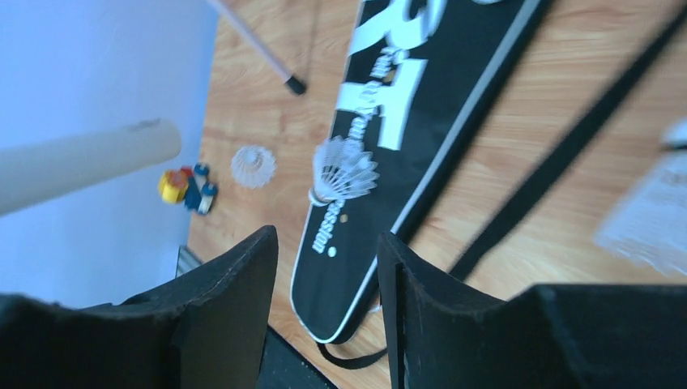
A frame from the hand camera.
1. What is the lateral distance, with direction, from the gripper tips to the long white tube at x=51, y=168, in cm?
Should be 27.7 cm left.
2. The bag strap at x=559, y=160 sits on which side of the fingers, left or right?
That's right.
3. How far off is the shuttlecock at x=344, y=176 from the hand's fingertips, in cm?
19.2 cm away.
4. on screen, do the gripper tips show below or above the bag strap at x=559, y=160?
In the camera image, the gripper tips are below the bag strap at x=559, y=160.
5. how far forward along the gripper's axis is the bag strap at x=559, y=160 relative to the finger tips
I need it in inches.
Looks like 3.2 in.
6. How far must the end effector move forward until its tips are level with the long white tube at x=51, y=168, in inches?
Something like 5.9 in.
